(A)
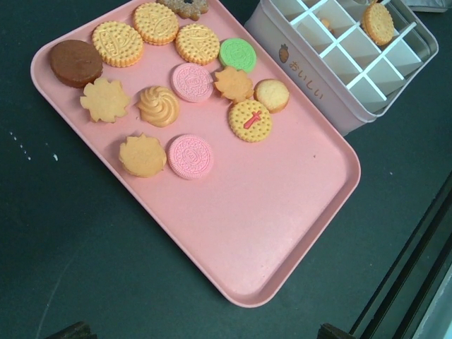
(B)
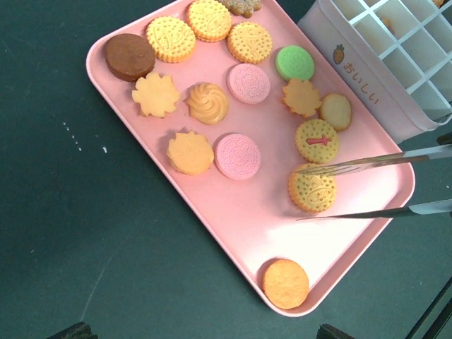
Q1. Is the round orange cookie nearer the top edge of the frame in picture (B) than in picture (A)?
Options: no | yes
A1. no

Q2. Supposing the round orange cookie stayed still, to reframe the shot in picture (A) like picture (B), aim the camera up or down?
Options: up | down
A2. up

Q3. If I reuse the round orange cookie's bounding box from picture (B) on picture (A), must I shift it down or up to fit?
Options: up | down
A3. up

